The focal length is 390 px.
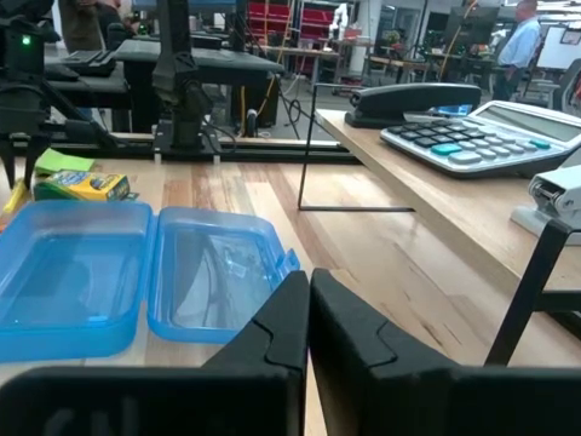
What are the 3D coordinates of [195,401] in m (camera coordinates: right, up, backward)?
(-0.008, -0.016, -0.034)

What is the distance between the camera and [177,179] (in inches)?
25.60

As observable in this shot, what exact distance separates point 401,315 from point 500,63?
461.4 centimetres

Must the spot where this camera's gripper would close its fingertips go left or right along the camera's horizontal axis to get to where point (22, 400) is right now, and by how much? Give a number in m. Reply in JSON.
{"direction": "left", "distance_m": 0.028}

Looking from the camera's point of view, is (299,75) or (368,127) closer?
(368,127)

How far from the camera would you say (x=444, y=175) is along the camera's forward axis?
1.072 ft

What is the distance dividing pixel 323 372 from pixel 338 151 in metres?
0.817

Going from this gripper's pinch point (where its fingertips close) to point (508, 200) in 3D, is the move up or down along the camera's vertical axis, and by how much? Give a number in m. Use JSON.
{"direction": "up", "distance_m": 0.032}

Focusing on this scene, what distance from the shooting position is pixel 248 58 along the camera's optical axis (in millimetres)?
1229

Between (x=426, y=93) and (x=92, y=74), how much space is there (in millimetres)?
1047

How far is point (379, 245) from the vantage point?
523mm

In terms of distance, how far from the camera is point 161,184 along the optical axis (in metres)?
0.626

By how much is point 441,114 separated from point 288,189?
0.275 metres

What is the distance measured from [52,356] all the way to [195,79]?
0.524 m

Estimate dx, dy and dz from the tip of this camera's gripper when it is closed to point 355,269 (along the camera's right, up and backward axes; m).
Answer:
(0.070, -0.041, -0.352)

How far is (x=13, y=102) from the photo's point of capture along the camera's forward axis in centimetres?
45.4

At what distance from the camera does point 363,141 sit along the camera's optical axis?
0.408m

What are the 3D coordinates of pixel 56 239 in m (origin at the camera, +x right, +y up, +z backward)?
(-0.273, -0.025, -0.439)

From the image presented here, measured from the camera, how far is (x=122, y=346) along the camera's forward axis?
30.1cm

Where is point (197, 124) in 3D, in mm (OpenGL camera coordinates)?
(-173, 174, -720)

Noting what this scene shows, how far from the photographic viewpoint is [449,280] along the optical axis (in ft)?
1.522

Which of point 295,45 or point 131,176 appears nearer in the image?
point 131,176

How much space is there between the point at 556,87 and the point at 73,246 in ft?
18.112

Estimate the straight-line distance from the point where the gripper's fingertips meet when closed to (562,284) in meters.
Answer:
0.153

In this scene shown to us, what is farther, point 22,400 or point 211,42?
point 211,42

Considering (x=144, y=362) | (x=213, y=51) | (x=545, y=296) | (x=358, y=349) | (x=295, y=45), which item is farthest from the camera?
(x=295, y=45)

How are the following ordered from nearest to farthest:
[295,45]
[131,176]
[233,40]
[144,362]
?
[144,362]
[131,176]
[233,40]
[295,45]
